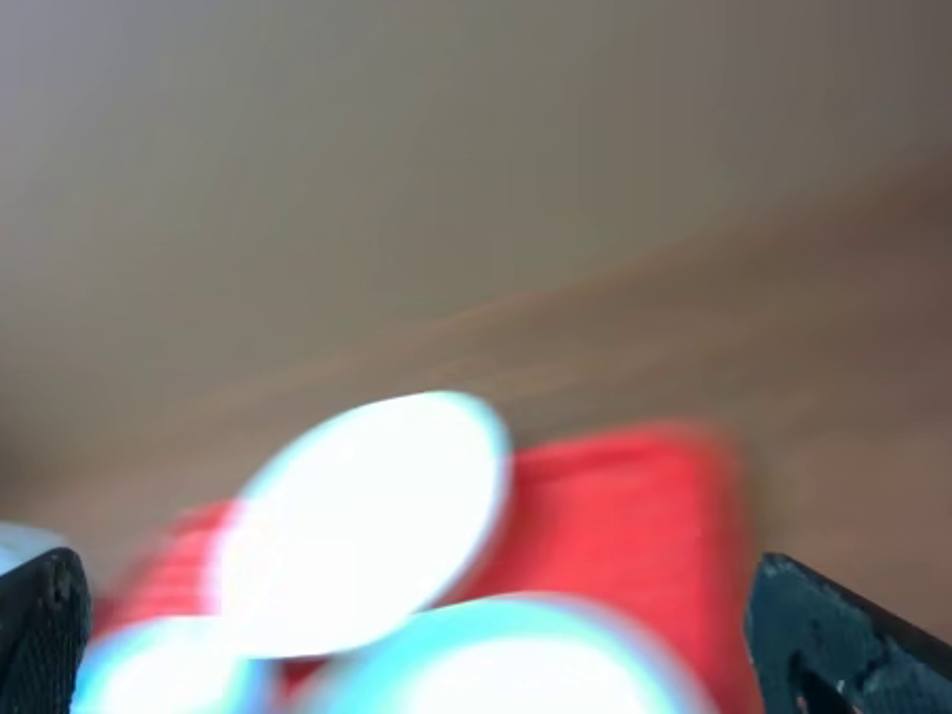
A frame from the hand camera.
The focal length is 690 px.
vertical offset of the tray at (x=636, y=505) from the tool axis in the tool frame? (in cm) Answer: 15 down
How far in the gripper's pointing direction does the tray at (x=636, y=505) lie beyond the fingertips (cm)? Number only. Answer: 20
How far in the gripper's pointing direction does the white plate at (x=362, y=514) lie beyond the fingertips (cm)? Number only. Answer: 29
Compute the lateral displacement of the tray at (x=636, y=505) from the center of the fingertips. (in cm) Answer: 11 right
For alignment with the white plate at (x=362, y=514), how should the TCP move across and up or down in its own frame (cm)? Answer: 4 left, 22 down
